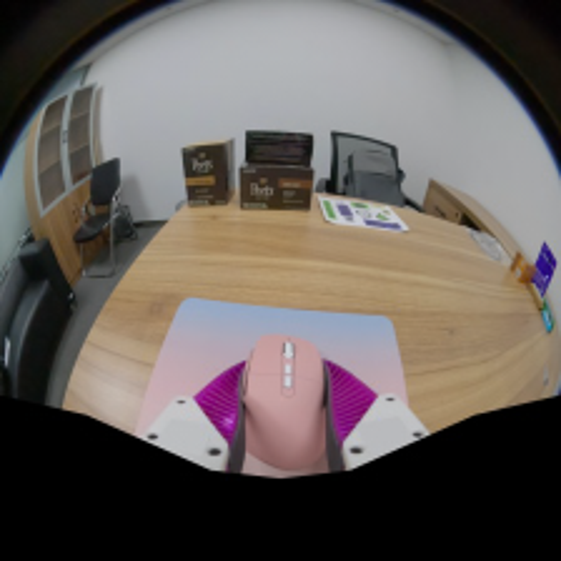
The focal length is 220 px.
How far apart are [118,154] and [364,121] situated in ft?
7.072

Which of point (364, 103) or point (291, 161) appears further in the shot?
point (364, 103)

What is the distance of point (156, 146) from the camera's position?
53.64 inches

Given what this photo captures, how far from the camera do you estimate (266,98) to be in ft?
3.770

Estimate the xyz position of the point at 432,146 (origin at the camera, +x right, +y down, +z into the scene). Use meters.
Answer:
(1.238, -1.094, 1.188)

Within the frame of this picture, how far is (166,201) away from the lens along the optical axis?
1.719m

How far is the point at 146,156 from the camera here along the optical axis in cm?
141.3

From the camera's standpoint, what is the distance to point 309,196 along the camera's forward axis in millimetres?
432

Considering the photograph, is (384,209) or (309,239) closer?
(309,239)

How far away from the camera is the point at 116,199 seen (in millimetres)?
1314

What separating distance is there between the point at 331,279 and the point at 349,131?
152.0 cm

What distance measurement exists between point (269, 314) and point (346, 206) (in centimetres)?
36.9

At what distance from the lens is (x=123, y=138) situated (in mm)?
1249

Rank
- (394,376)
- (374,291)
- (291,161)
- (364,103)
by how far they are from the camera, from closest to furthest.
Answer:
(394,376), (374,291), (291,161), (364,103)

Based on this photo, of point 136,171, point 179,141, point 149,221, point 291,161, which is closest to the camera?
point 291,161

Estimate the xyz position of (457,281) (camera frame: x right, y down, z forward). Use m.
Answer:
(0.335, 0.003, 0.314)

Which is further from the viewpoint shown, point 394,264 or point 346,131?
point 346,131

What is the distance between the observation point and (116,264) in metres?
1.454

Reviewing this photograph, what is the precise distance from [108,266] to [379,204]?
6.358 ft

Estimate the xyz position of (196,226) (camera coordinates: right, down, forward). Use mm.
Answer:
(-165, -105, 399)

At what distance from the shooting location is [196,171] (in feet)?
1.328

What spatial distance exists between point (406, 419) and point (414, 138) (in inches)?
75.13

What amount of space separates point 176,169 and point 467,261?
1.965m
